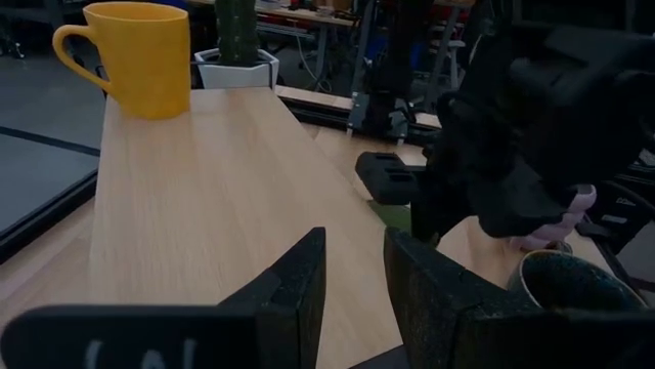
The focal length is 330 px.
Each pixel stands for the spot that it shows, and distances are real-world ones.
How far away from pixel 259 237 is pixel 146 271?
0.069 metres

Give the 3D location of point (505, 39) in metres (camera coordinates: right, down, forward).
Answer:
(0.119, -0.100, 0.223)

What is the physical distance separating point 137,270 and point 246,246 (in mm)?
63

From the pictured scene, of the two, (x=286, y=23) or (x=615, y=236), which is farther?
(x=286, y=23)

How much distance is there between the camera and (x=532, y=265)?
307 mm

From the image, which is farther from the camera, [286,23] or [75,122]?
[286,23]

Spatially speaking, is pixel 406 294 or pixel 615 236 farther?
pixel 615 236

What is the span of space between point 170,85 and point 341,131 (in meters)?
0.400

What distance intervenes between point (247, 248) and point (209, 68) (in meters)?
0.410

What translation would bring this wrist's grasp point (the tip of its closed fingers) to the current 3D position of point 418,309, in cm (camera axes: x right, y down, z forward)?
(1.1, 0.9, -3.2)

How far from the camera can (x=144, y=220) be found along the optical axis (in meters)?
0.221

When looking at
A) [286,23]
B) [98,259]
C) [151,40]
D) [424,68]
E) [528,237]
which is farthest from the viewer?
[286,23]

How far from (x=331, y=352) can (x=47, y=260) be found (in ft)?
1.213

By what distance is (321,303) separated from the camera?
92 mm

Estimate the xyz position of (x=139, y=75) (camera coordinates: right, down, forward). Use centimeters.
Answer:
(-18.3, -10.8, 31.7)

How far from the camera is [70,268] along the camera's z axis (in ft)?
1.178

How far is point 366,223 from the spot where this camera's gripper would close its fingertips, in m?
0.144

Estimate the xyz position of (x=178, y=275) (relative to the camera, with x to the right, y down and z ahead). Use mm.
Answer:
(-87, 51, 191)

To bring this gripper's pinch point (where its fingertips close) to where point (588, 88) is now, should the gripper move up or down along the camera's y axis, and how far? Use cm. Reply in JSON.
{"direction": "up", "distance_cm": 6.7}

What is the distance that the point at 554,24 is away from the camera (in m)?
0.194

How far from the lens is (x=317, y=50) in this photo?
322.3 centimetres

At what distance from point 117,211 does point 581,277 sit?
1.286 feet

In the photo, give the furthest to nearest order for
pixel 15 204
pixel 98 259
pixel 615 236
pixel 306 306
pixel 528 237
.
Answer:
pixel 15 204 → pixel 615 236 → pixel 528 237 → pixel 98 259 → pixel 306 306

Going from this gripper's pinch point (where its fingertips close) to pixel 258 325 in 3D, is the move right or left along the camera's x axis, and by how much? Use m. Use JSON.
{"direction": "left", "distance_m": 0.018}

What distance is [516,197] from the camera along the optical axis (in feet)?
0.760

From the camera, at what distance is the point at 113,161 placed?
0.270 metres

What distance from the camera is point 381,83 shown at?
2.021 ft
